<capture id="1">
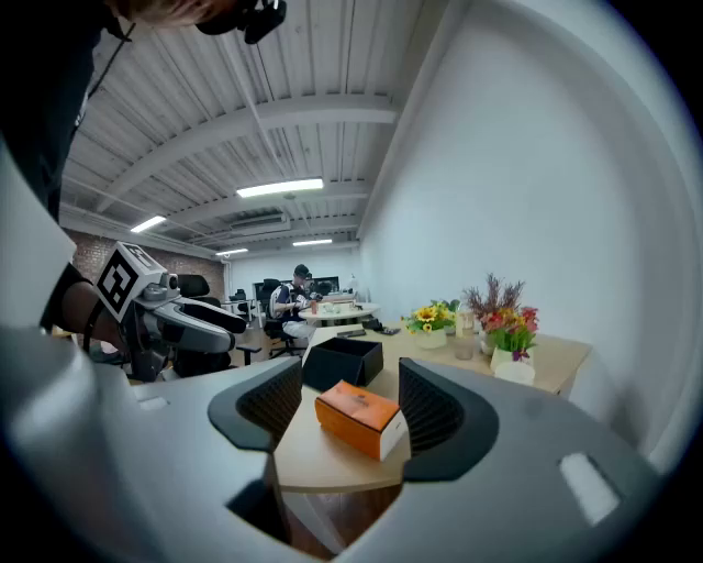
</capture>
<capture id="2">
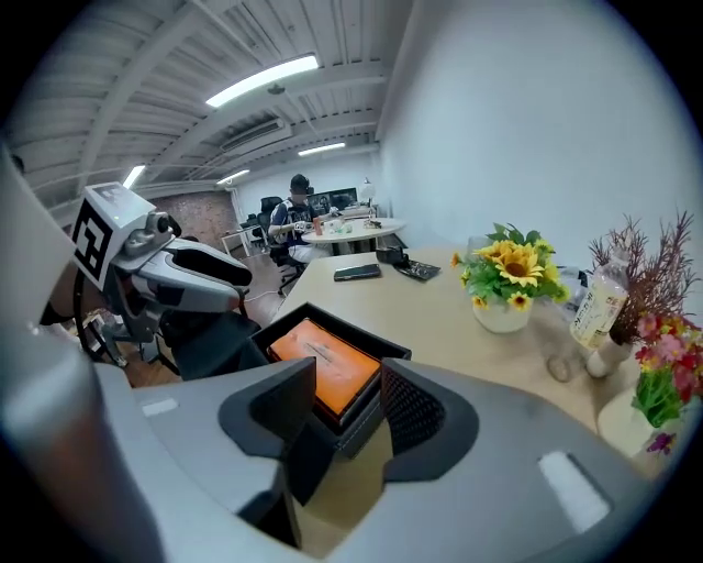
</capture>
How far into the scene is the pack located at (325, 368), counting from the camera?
That's 0.18 meters.
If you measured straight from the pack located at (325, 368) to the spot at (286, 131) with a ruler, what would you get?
About 4.16 meters.
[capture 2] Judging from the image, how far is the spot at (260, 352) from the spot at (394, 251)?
0.54 meters or so.
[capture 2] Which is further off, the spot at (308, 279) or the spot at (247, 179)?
Probably the spot at (247, 179).
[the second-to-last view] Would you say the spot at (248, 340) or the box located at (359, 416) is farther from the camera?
The spot at (248, 340) is deeper.
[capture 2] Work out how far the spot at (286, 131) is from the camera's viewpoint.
Its depth is about 2.61 meters.
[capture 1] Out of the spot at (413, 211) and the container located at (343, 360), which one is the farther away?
The spot at (413, 211) is farther.
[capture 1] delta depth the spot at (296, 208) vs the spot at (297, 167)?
by 1.32 meters
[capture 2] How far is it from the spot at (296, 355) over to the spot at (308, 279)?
They're about 0.43 meters apart.
